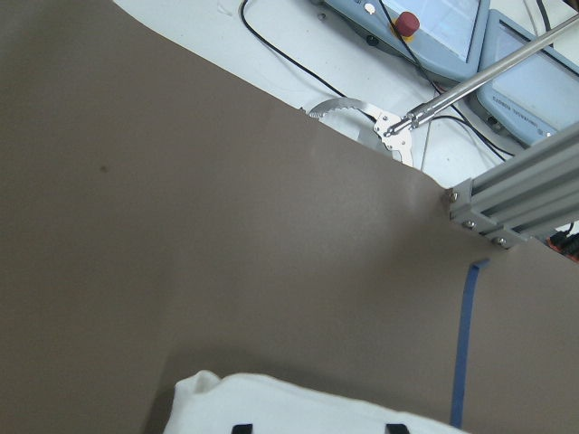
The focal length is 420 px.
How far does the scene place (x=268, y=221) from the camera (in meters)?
0.282

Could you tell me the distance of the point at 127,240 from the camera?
242 millimetres

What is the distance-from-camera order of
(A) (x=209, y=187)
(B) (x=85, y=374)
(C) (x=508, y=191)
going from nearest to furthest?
(B) (x=85, y=374) → (A) (x=209, y=187) → (C) (x=508, y=191)

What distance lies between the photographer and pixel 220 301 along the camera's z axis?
0.822 feet

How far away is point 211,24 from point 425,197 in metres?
0.297

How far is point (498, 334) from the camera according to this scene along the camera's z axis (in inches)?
12.91

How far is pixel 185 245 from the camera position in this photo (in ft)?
0.833

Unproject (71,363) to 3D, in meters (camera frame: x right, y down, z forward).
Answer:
(-0.109, 0.072, 0.210)

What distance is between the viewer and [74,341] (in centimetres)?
21.4

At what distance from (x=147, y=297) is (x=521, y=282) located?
30.3 centimetres

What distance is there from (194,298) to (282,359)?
0.211 ft

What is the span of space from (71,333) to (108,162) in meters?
0.100

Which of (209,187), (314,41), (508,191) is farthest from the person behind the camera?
(314,41)

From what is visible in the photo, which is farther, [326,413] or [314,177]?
[314,177]

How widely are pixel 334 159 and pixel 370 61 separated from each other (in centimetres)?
27.4

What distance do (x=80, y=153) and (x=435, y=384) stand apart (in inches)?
10.81

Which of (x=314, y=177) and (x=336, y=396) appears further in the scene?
(x=314, y=177)

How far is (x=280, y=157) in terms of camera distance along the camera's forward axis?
304mm

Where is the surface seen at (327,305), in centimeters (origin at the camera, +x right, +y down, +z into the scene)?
(2.4, 5.7, 27.8)

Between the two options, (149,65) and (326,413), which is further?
(149,65)

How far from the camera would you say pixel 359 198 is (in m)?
0.320

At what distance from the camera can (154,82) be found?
284 mm

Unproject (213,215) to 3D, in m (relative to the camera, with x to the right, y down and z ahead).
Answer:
(-0.048, -0.002, 0.268)
